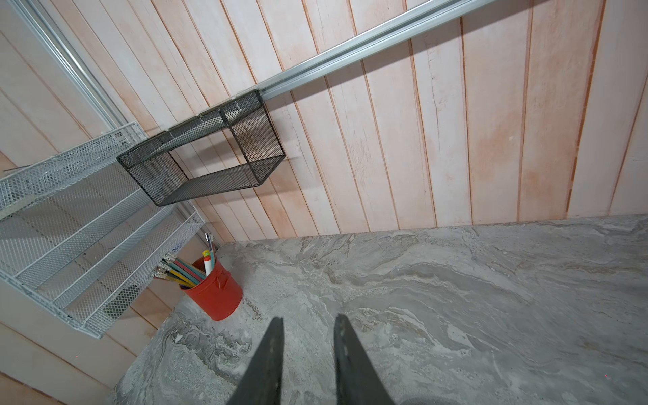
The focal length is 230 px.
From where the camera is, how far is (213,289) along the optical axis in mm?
508

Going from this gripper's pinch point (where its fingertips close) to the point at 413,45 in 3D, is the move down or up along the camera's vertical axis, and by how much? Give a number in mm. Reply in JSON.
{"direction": "up", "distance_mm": 276}

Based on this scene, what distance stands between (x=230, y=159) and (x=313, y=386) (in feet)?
1.641

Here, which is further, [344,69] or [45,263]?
[45,263]

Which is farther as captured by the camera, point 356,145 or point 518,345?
point 356,145

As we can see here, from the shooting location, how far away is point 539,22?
298 mm

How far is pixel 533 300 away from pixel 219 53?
67.4 cm

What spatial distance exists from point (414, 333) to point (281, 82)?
1.484ft

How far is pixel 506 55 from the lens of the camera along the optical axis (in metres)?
0.325

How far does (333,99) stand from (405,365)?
1.416ft

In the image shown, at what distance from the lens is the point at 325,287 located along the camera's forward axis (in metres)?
0.496

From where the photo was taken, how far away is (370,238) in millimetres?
559

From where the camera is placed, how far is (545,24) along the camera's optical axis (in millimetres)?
298

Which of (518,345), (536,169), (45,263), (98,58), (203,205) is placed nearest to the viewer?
(518,345)

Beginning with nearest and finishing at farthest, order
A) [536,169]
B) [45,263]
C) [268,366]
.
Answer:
[268,366] < [536,169] < [45,263]

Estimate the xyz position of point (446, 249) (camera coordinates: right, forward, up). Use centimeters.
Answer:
(27.2, 45.4, -9.4)

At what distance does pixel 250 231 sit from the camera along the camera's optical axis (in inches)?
29.31

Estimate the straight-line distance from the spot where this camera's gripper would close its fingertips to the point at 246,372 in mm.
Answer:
36

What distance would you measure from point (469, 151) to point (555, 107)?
0.116m

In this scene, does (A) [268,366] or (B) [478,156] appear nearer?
(A) [268,366]

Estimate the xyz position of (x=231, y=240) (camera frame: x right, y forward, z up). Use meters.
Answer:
(-0.284, 0.809, -0.135)

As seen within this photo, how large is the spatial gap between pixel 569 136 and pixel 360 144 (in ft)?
1.055

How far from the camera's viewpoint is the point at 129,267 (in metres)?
0.579

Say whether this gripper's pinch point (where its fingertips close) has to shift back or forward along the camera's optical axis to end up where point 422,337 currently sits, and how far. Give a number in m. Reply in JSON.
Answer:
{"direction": "forward", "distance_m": 0.258}

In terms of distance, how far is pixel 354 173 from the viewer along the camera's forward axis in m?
0.509

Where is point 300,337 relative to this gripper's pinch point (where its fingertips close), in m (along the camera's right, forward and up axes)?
(-0.020, 0.334, -0.193)

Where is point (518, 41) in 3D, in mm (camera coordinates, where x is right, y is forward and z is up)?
(290, 314, 205)
